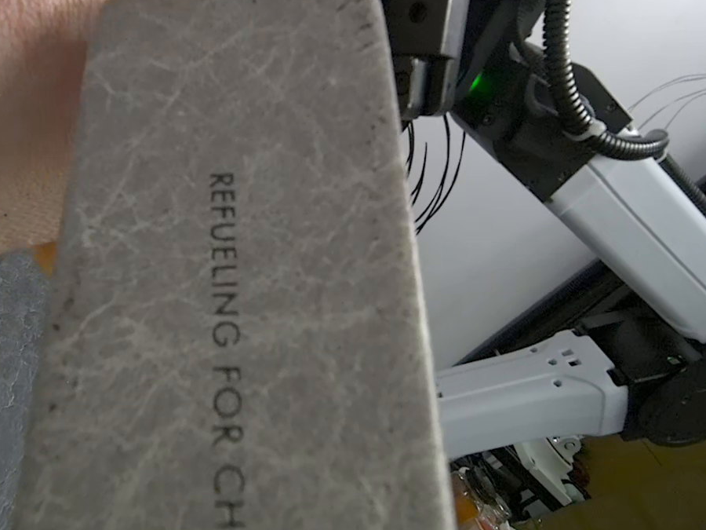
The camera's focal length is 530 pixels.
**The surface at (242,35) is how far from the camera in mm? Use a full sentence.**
Along the camera's viewing axis, the surface at (242,35) is 115 mm out.

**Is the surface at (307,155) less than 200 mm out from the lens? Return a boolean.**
true

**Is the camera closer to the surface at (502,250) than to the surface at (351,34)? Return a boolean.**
false

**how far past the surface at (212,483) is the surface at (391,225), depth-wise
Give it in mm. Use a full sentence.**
Depth-wise, the surface at (391,225) exceeds the surface at (212,483) by 22 mm.

